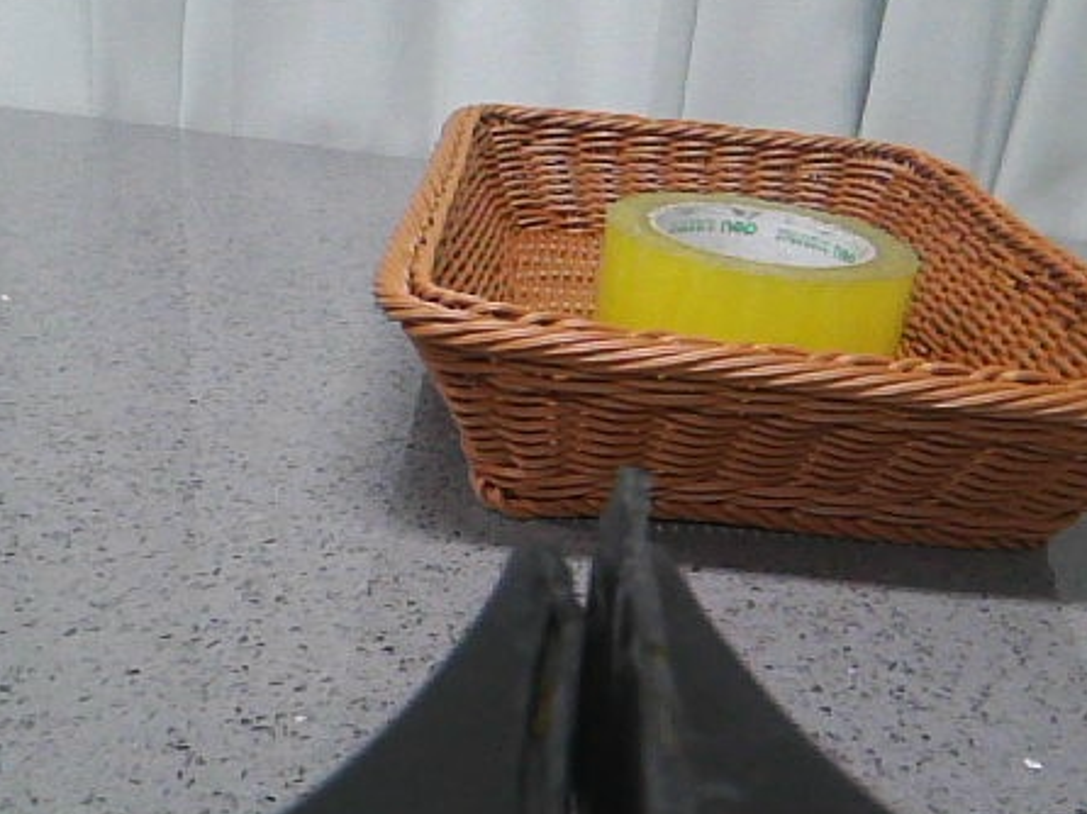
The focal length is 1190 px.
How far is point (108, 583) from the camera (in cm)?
28.8
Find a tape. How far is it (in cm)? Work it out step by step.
Position in the image: (756, 271)
Opposite edges: (603, 250), (910, 293)
Size in pixels = √((910 - 603)² + (293 - 250)²) = 310 px
Physical size ≈ 10.4 cm
Depth = focal length × physical size / size in pixels = 1190 × 10.4 / 310 = 39.9 cm
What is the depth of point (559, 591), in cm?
10.9
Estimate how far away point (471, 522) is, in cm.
33.5
